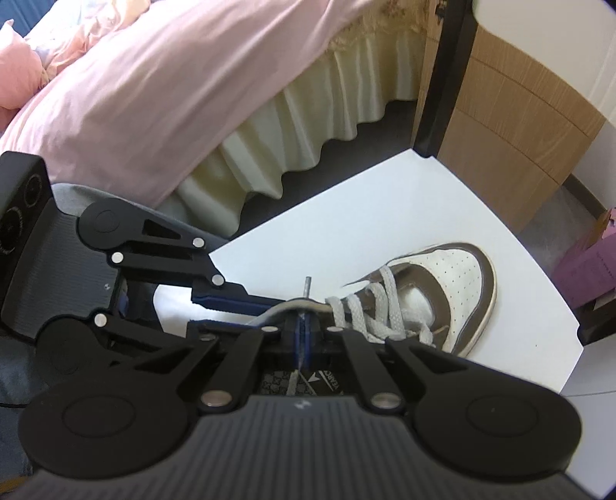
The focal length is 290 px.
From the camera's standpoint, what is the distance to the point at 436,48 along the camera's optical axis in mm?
450

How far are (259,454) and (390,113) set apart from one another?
85.9cm

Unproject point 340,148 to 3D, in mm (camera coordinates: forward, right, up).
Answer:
(691, 100, 252)

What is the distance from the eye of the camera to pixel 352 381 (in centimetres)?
7.1

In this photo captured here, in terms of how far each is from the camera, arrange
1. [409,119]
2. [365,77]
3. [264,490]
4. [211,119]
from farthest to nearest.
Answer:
1. [409,119]
2. [365,77]
3. [211,119]
4. [264,490]

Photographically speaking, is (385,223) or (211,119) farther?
(211,119)

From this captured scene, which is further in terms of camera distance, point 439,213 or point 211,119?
point 211,119

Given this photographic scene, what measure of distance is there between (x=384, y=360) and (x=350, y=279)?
0.191 metres

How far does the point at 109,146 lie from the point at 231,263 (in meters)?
0.269

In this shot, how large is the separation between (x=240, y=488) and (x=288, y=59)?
0.529 metres

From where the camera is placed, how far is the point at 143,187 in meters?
0.409

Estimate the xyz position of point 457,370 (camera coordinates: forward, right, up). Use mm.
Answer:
(66, 43, -34)

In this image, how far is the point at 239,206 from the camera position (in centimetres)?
58.4

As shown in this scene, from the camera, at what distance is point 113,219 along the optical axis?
156 millimetres

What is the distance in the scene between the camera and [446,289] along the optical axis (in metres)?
0.186

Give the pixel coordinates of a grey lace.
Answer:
(307, 288)

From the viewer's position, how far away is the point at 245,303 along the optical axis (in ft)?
0.542

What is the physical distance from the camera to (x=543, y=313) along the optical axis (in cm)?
21.9
